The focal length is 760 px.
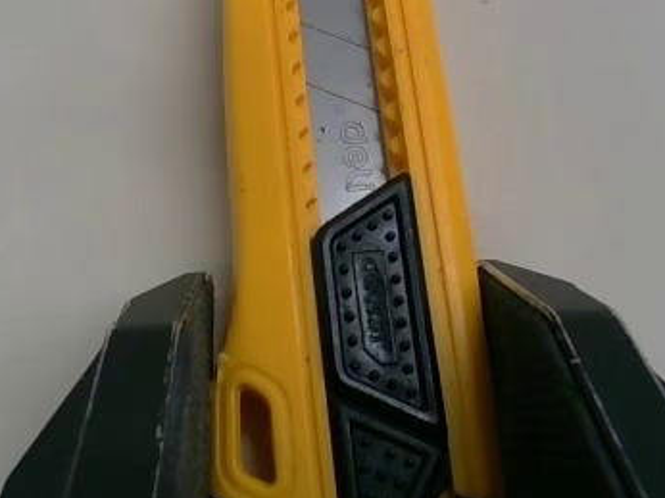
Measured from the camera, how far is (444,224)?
9.4 centimetres

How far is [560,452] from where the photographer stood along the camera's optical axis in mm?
68

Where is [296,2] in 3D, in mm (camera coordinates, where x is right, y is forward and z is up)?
(-5, 108, 35)

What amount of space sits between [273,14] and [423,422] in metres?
0.058

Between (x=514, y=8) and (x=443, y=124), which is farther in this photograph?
(x=514, y=8)

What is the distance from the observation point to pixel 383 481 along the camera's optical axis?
8.2 centimetres

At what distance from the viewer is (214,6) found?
0.123 metres

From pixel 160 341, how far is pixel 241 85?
42 millimetres

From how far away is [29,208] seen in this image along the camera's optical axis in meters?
0.107

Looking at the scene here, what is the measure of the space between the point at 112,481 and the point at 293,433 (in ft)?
0.087

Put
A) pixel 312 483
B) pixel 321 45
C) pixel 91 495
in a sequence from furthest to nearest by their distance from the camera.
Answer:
1. pixel 321 45
2. pixel 312 483
3. pixel 91 495

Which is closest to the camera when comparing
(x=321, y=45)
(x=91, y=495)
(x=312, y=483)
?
(x=91, y=495)

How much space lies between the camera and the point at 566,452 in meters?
0.067

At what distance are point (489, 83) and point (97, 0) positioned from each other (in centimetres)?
6.4

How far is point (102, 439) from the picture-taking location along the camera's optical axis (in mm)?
63

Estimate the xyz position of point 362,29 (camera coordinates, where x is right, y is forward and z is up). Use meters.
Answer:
(0.004, 0.109, 0.032)

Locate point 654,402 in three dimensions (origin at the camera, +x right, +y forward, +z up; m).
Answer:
(0.027, 0.065, -0.013)

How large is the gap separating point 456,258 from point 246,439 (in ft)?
0.107

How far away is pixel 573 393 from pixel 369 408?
0.085ft

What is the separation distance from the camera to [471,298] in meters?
0.091

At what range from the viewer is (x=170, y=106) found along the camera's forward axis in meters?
0.115

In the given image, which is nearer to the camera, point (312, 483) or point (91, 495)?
point (91, 495)

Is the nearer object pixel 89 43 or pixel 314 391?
pixel 314 391
